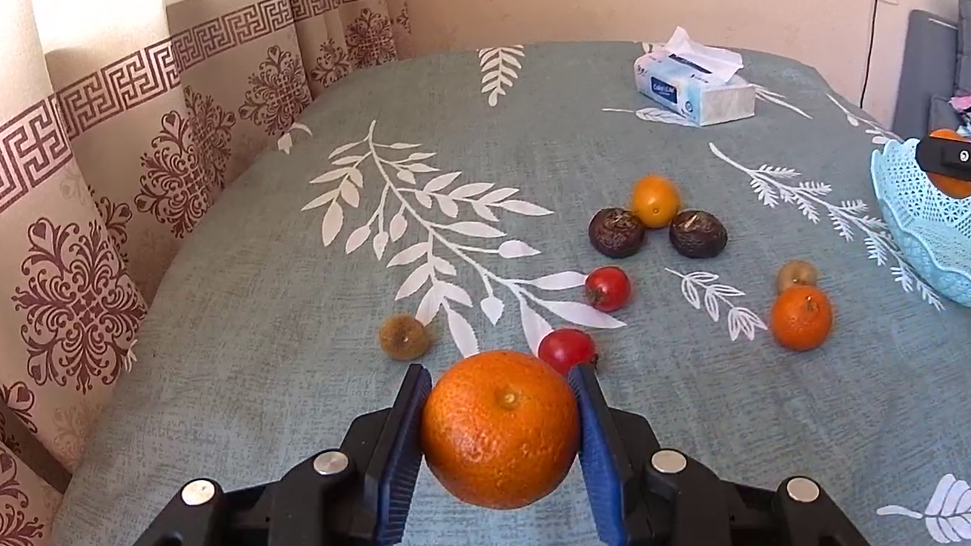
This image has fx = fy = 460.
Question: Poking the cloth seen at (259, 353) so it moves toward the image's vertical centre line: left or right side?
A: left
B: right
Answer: A

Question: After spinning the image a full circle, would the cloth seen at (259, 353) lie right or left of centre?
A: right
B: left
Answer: B

